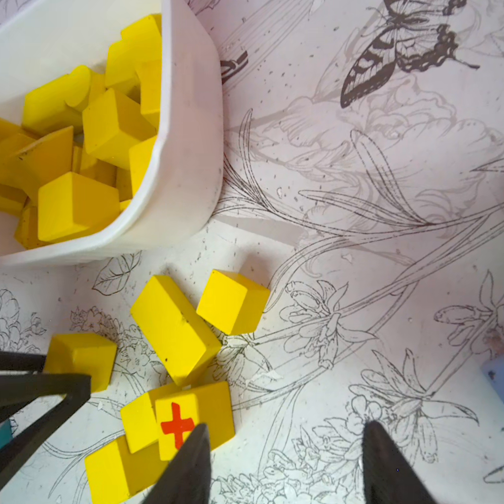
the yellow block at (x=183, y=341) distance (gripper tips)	11.6 cm
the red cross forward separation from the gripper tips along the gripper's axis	5.3 cm
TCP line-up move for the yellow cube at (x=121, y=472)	left: 9.0 cm; down: 9.3 cm
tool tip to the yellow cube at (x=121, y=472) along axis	5.0 cm
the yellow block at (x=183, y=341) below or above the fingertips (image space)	above
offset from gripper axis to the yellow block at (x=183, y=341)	left: 6.0 cm; down: 4.2 cm
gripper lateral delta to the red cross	left: 5.6 cm
